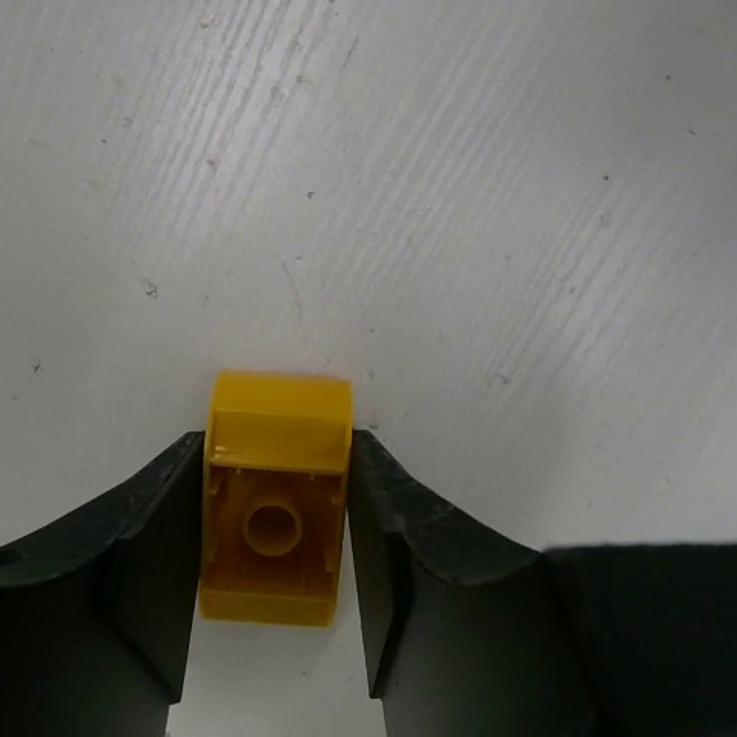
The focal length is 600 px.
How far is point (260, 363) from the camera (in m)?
0.147
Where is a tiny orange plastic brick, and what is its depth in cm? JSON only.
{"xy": [278, 438], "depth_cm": 12.9}
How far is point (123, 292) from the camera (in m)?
0.144
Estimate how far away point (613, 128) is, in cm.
13.5
